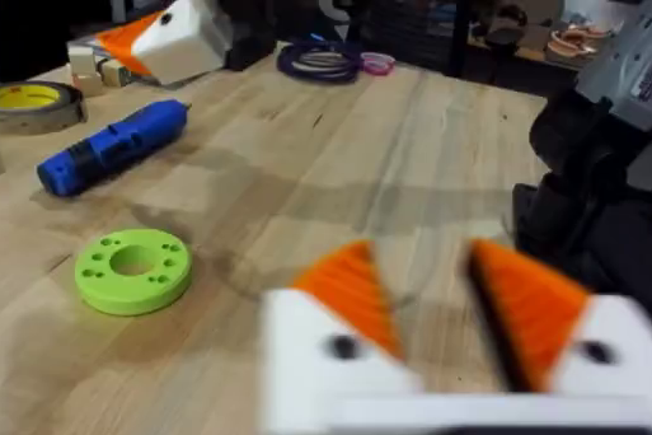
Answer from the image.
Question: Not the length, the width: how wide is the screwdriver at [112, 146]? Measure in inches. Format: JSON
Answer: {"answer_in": 1.9}

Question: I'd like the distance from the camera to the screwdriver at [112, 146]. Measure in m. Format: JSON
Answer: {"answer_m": 0.483}

